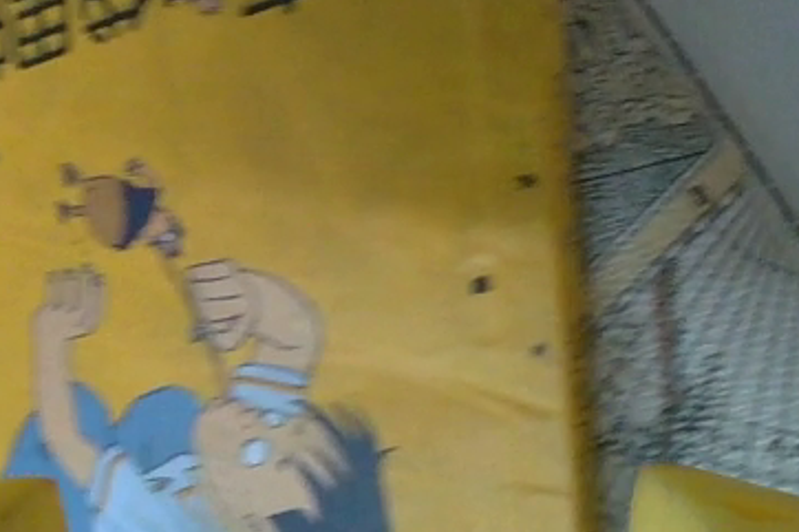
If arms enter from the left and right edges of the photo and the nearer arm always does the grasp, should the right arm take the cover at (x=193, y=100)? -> No
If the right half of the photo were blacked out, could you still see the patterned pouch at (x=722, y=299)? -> No
